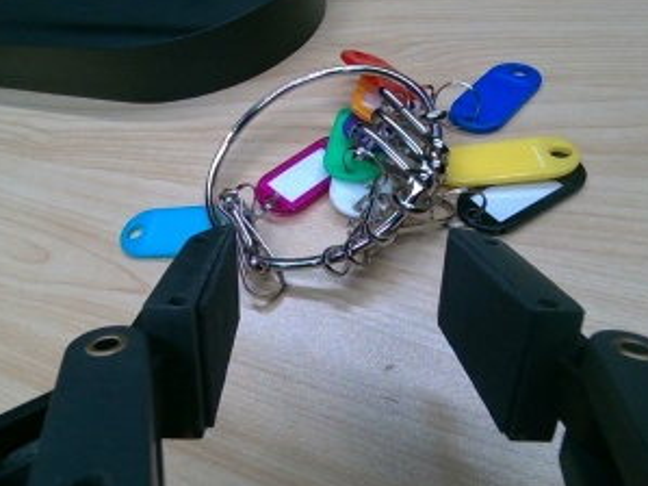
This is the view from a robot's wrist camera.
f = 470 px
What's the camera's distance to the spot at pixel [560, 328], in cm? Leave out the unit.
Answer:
7.3
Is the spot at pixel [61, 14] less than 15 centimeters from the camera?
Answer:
no
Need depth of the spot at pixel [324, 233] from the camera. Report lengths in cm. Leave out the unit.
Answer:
16.3
